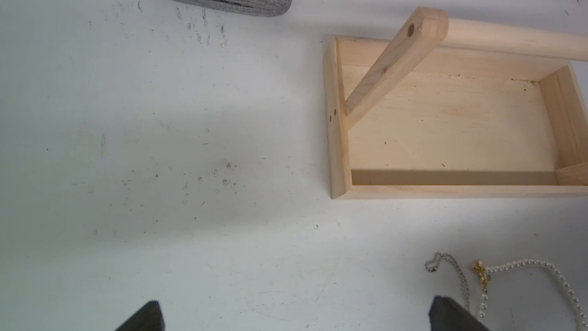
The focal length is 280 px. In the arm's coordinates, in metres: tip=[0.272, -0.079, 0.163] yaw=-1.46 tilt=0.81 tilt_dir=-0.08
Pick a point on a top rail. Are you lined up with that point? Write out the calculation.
Top rail: at (524, 41)
Going straight down, the gripper lands at: (265, 278)
Offset right in the picture ≈ 0.138 m
Offset up in the picture ≈ 0.132 m
Picture right, in the arm's axes = (cos(yaw), sin(yaw)) = (cos(-1.46), sin(-1.46)) = (0.111, -0.994)
Picture up, in the arm's axes = (-sin(yaw), cos(yaw)) = (0.994, 0.111)
Move = offset right · picture right + offset up · picture up = 0.138 · (0.111, -0.994) + 0.132 · (0.994, 0.111) = (0.147, -0.123) m
Goal = tip + move = (0.272, -0.079) + (0.147, -0.123) = (0.419, -0.202) m
Distance to move = √(0.147² + (-0.123)²) = 0.192 m
Lined up (within 0.02 m)? 0.192 ≥ 0.02, so no
